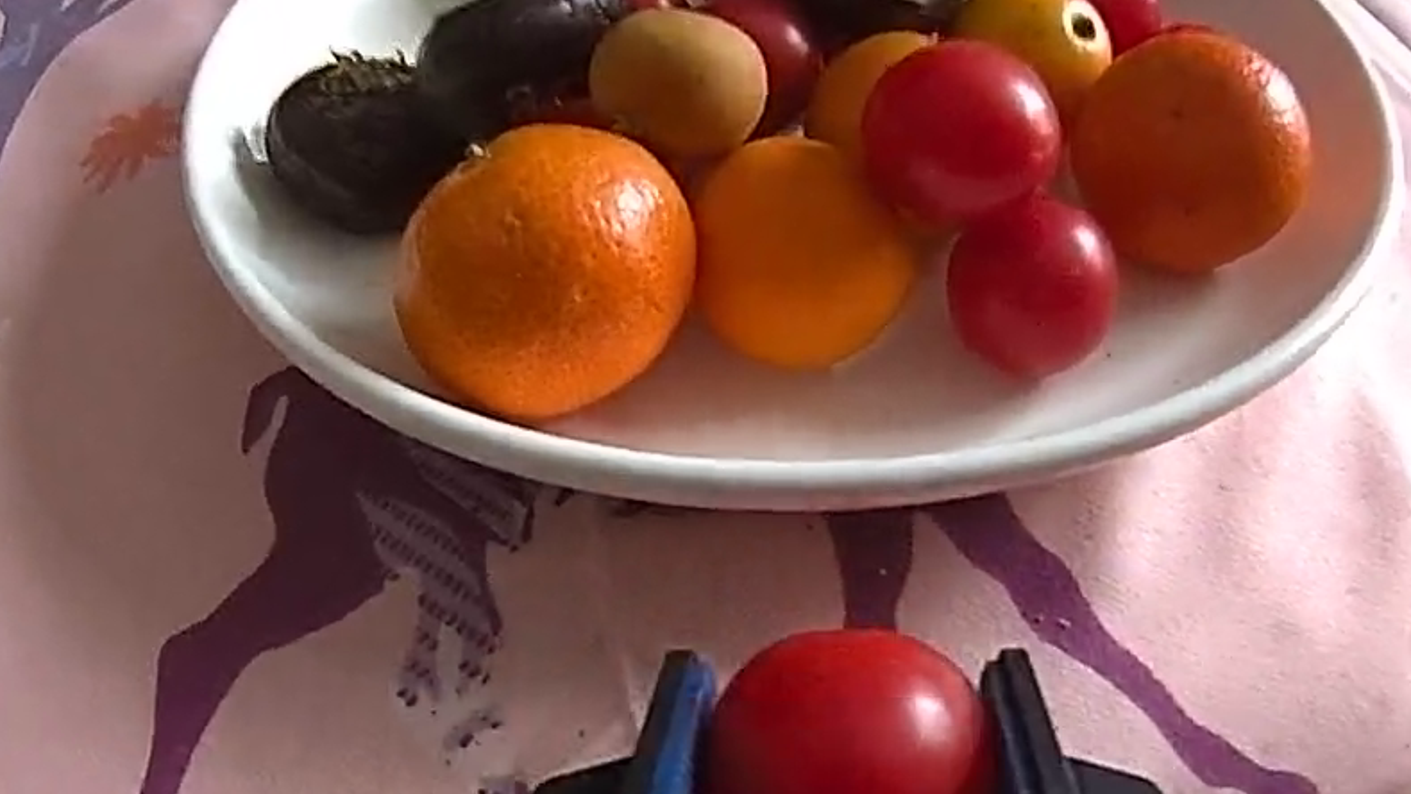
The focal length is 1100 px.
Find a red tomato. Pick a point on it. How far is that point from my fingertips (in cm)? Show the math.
Where the fingertips would meet: at (841, 704), depth ≈ 13.1 cm
Red tomato: at (963, 129), depth ≈ 15.8 cm
Forward = object depth − fingertip depth = 15.8 − 13.1 = 2.7 cm
Right of the fingertips ≈ 1.8 cm
Down from the fingertips ≈ -7.7 cm
Total distance = √(forward² + right² + down²) = √(2.7² + 1.8² + (-7.7)²) = 8.4 cm
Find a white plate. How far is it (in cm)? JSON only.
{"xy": [912, 421], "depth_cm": 17.7}
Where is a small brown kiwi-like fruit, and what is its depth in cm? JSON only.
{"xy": [684, 81], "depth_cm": 16.9}
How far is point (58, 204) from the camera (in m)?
0.219
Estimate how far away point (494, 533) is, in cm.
17.1
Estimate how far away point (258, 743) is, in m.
0.145
